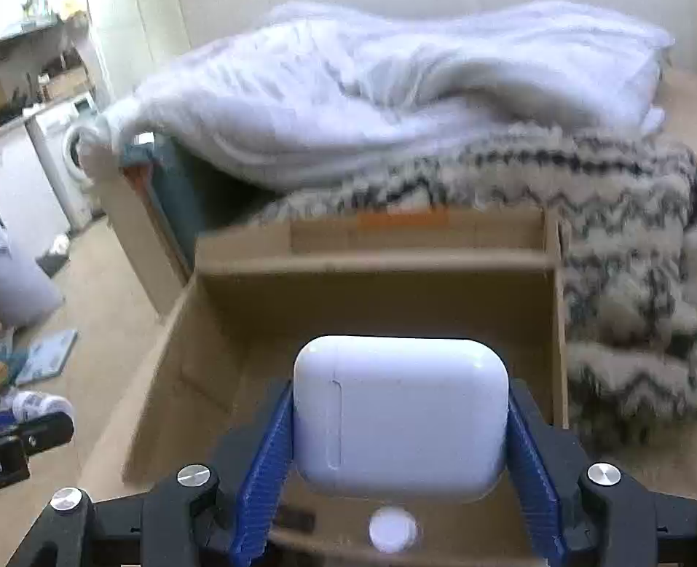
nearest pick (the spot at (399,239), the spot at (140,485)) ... The spot at (140,485)
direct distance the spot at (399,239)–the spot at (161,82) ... 29 inches
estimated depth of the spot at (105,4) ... 98 inches
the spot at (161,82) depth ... 35 inches
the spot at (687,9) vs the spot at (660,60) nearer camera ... The spot at (660,60)
